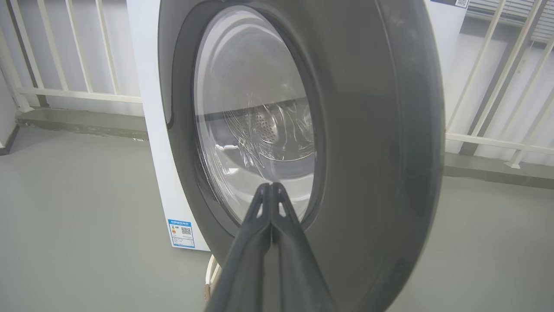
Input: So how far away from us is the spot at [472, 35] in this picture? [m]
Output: 0.999 m
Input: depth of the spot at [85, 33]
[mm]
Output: 1014 mm
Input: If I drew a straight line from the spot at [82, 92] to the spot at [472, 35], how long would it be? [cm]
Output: 206.1 cm
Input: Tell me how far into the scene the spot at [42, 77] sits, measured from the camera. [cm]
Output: 111.6 cm
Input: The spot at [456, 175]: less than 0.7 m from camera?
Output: no
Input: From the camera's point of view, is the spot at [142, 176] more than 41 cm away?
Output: yes
